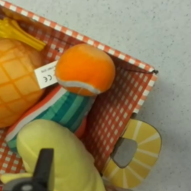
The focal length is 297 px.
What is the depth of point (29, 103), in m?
0.299
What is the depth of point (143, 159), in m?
0.300
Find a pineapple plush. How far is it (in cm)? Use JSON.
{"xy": [2, 84], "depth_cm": 28.3}
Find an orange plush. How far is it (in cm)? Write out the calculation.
Location: (85, 68)
Opposite edges: (59, 58), (111, 84)
Size in pixels = sqrt((111 - 59)^2 + (84 - 58)^2) = 58 px
True size: about 5.0 cm
Depth = focal length * true size / size in pixels = 297 * 5.0 / 58 = 25.6 cm
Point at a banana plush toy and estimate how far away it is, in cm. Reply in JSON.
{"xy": [73, 169], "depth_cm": 26.8}
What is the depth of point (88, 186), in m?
0.278
